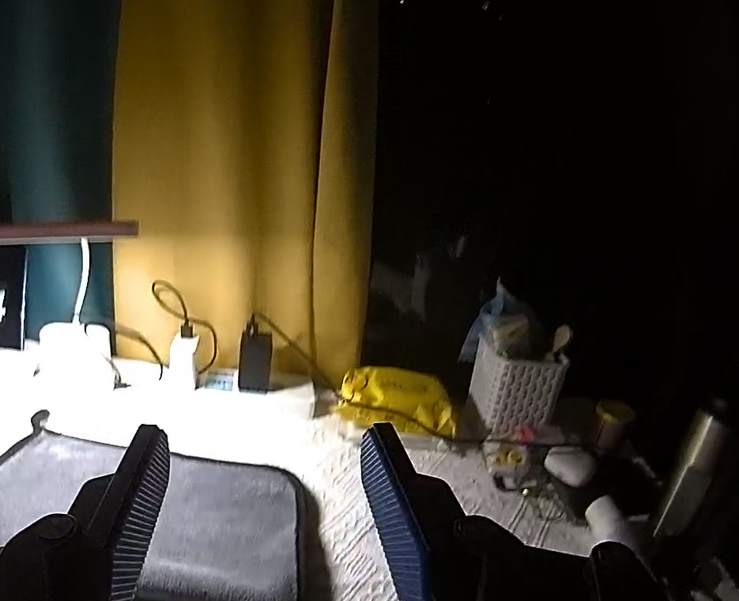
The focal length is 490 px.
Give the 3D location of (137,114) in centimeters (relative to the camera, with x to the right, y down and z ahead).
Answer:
(-26.4, -22.4, 49.6)

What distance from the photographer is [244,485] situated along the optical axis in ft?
1.436

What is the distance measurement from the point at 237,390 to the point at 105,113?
15.29 inches

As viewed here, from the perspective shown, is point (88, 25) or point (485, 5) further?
point (485, 5)

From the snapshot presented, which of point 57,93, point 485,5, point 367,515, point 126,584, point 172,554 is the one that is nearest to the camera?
point 126,584

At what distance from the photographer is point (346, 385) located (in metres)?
0.567

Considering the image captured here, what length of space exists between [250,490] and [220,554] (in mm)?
94

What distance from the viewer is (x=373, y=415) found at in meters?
0.531

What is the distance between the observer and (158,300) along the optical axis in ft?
1.927

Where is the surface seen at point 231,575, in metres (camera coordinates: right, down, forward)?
(-0.094, 0.208, 0.314)

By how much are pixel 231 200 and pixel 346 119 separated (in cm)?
16.5

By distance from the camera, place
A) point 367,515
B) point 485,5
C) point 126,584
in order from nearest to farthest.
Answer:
point 126,584 < point 367,515 < point 485,5

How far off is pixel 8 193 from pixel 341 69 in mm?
483

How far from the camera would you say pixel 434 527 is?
8.2 centimetres

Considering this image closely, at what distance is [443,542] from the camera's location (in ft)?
0.256

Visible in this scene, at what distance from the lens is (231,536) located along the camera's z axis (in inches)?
14.36

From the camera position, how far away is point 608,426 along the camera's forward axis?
55.8 cm

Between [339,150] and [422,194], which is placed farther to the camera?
[422,194]

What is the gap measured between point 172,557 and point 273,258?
1.204 ft

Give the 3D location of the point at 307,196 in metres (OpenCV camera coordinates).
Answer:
(-0.070, -0.120, 0.551)

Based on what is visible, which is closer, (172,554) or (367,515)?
(172,554)

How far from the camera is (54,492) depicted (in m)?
0.354

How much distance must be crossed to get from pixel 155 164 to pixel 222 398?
11.60 inches
